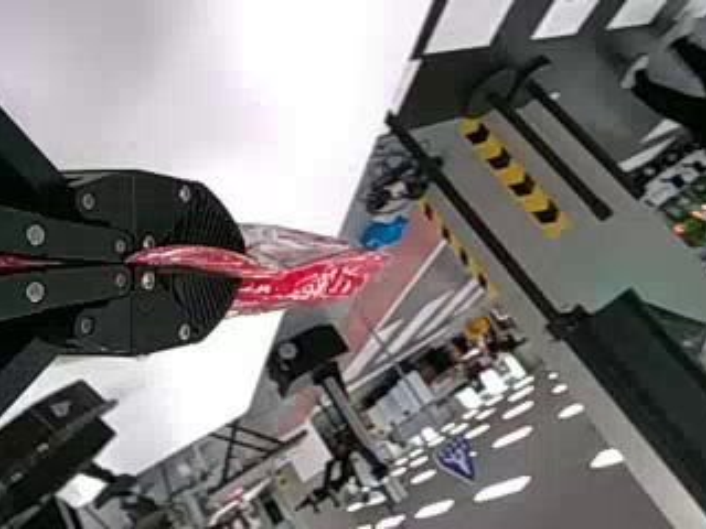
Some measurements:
Which is further off, the spot at column 530, row 195 or the spot at column 265, row 322?
Answer:
spot at column 530, row 195
Which is further off, the spot at column 671, row 366 or the spot at column 316, row 457?
Answer:
spot at column 316, row 457
Which is further off, the spot at column 435, row 336 or the spot at column 455, row 45?
Answer:
spot at column 435, row 336
For this image, determine the depth of the spot at column 546, row 157. Answer in m.
Answer:
2.22
What is the distance between the spot at column 455, row 45 and the spot at column 671, row 366, measured point to point in m?
Answer:
1.46
